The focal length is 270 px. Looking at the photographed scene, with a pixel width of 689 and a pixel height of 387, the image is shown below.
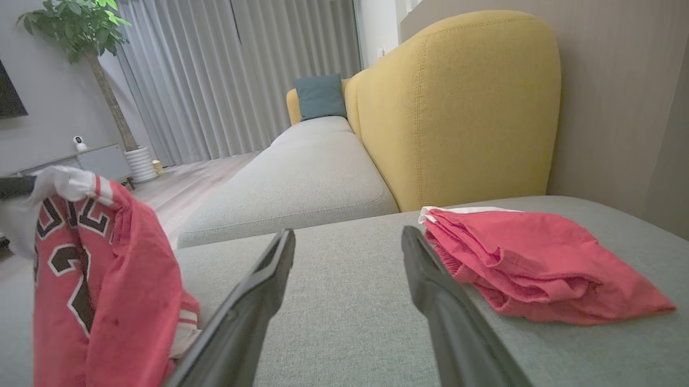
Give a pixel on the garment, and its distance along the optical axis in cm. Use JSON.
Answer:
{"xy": [107, 280], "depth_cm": 21.3}

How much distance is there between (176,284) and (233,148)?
3.859 metres

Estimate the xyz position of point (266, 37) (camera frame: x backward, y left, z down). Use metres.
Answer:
(-3.227, 0.958, -2.203)

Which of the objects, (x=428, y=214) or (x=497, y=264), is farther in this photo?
(x=428, y=214)

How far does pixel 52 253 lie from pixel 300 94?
274.2 cm

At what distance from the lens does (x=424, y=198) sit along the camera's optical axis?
0.574 meters

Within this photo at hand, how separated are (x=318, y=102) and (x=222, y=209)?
222.2 centimetres

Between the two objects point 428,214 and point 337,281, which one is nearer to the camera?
point 337,281

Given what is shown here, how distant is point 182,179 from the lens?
112.05 inches

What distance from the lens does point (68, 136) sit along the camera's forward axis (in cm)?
243.8

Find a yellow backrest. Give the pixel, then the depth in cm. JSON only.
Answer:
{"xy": [458, 108], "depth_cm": 48.3}

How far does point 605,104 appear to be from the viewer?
0.427 meters

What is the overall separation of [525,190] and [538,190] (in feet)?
0.111

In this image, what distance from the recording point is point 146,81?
3.285m

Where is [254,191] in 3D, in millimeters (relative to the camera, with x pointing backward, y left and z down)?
(-725, 246, -66)

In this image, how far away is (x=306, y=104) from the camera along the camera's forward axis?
2.627 m

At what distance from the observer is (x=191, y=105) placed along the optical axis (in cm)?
344.2

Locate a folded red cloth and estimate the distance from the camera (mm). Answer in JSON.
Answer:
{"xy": [533, 263], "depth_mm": 213}

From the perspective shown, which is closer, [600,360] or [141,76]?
[600,360]

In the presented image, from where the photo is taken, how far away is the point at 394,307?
249 millimetres
